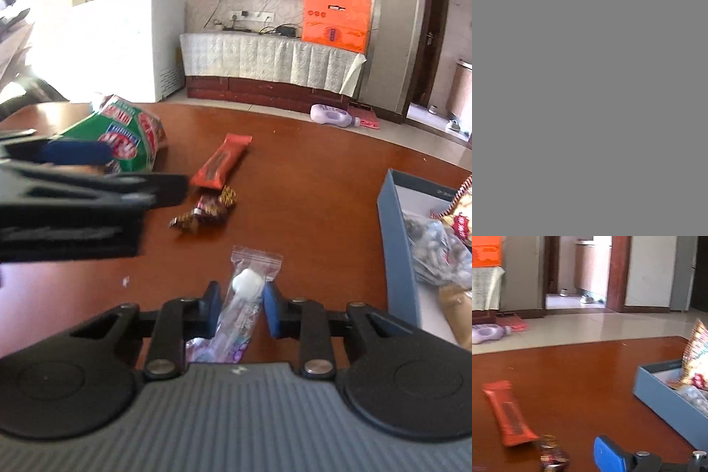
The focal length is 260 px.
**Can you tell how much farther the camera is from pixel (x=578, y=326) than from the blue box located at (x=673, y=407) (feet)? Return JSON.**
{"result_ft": 6.6}

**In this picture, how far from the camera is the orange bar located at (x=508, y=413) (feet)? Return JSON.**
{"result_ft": 0.8}

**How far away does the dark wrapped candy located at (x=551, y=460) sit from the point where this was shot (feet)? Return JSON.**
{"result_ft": 0.7}

